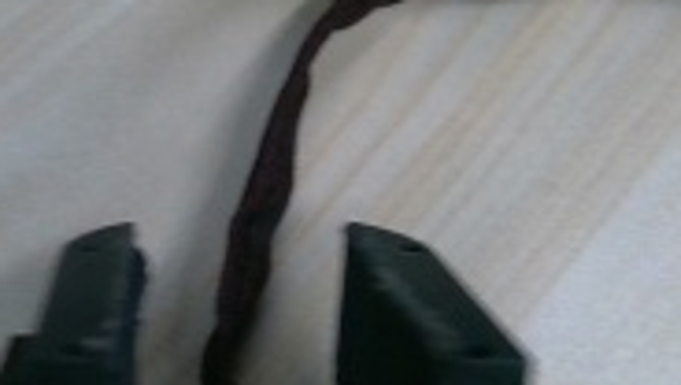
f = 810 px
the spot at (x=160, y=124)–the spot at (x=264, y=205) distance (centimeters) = 2.1
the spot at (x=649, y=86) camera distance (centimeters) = 14.4
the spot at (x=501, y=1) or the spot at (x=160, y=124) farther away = spot at (x=501, y=1)
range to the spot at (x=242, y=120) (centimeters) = 12.5
